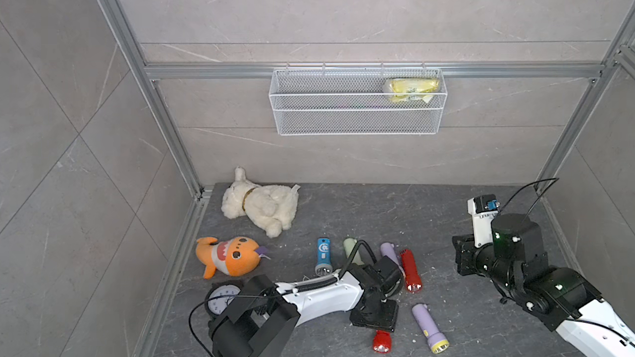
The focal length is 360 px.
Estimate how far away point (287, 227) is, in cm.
110.9
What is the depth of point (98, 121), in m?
0.80
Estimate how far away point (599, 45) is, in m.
0.90
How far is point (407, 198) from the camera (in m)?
1.21
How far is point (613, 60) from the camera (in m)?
0.90
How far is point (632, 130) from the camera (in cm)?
87.4
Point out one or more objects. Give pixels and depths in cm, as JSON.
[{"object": "yellow item in basket", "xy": [407, 88], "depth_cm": 86.1}, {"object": "white plush dog", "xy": [273, 208], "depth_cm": 104.4}, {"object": "white wire basket", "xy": [383, 101], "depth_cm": 91.8}]
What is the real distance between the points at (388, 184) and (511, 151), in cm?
40.8
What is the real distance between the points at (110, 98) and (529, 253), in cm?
94.0
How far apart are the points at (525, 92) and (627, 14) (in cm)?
26.1
